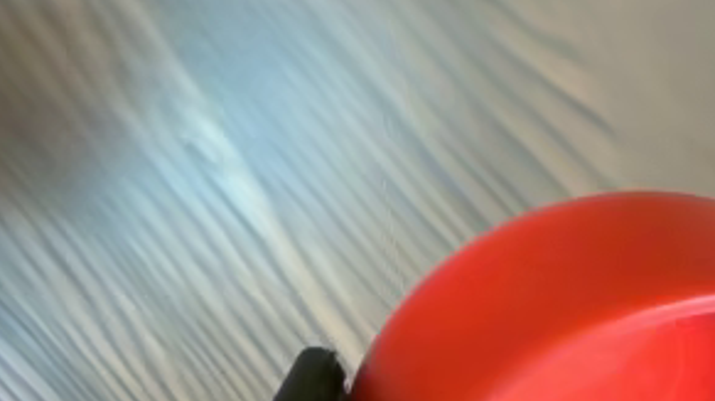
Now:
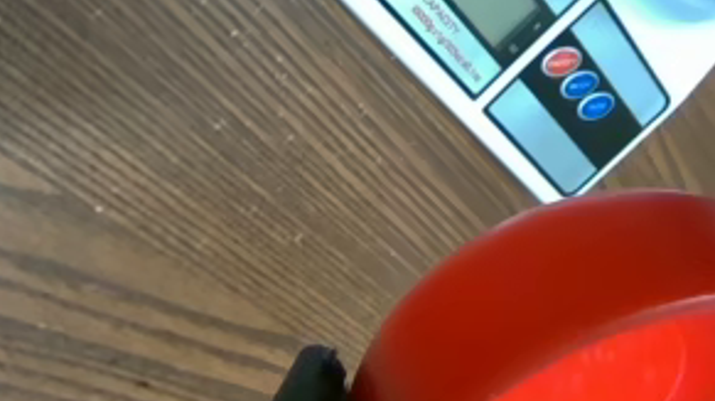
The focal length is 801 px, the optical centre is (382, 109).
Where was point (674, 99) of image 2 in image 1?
out of view
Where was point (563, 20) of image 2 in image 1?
out of view
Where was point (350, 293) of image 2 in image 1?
out of view
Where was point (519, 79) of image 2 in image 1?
out of view
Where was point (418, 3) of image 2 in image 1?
out of view
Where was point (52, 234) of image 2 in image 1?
out of view
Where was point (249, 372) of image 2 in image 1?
out of view
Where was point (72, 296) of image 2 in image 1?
out of view
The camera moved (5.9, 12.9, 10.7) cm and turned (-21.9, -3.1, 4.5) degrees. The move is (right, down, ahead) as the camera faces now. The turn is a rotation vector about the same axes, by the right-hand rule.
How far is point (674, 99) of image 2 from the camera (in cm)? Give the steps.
In image 1: out of view, so can't triangulate
Estimated depth ~ 30.8 cm
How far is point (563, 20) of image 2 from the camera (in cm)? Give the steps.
In image 1: out of view, so can't triangulate
Estimated depth ~ 26.4 cm
